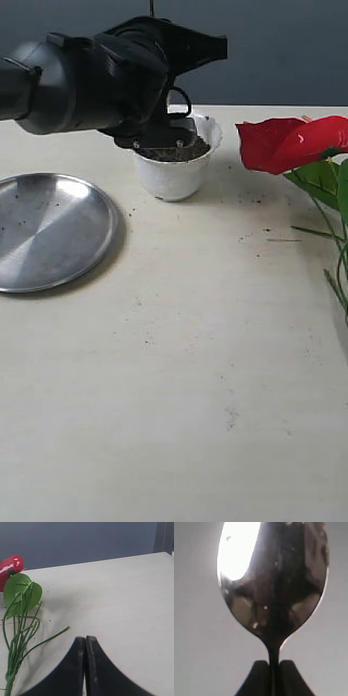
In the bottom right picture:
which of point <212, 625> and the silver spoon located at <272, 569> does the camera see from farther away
point <212, 625>
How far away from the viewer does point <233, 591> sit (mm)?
approx. 105 millimetres
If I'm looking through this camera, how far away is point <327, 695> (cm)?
approx. 58.1 centimetres
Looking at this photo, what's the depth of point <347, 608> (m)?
approx. 0.576 metres
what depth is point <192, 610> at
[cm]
approx. 59.3 centimetres
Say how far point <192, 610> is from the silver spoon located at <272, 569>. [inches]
approx. 20.2 inches
